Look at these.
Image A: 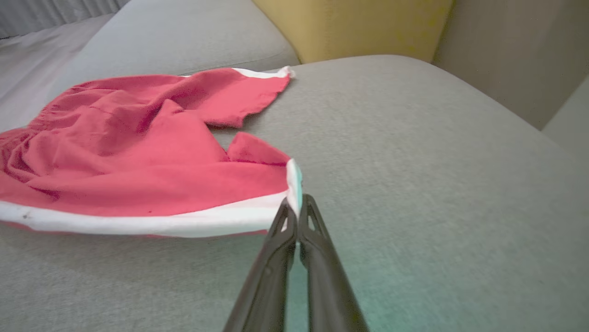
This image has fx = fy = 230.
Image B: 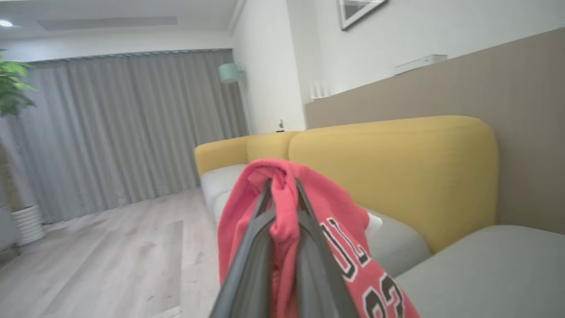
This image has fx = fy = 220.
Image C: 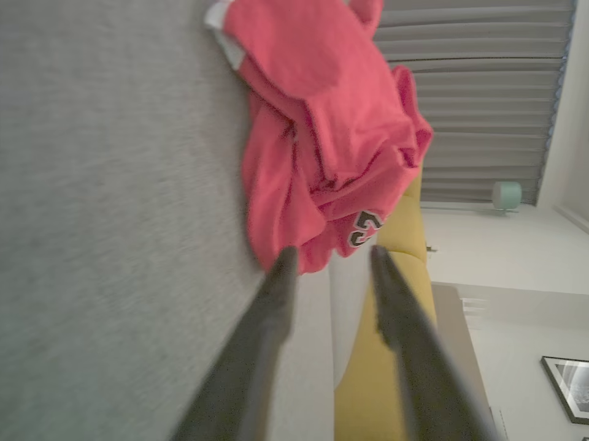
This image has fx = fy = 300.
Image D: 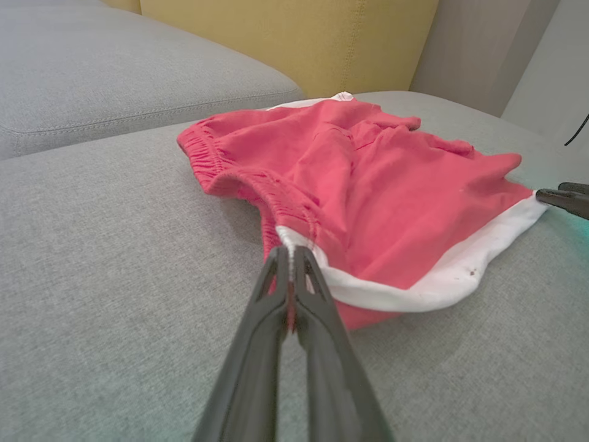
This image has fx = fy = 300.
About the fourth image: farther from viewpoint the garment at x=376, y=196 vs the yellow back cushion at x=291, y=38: the yellow back cushion
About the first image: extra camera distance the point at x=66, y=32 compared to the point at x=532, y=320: 206.1 cm
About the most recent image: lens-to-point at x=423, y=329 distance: 15.7 cm
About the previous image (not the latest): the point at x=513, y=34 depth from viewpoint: 274.7 cm
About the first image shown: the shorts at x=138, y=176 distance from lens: 16.0 cm
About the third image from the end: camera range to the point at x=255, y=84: 281.6 cm
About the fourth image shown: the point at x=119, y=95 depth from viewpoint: 44.9 cm
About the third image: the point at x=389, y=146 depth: 19.6 cm
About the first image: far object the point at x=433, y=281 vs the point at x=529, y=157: the point at x=529, y=157
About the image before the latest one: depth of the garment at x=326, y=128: 17.2 cm
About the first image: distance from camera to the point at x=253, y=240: 15.4 cm
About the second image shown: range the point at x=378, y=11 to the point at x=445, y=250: 141.2 cm
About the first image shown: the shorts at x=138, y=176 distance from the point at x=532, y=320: 26.5 cm
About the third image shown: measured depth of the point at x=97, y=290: 11.4 cm
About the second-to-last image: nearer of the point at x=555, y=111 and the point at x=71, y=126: the point at x=71, y=126
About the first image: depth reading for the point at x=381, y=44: 47.1 cm
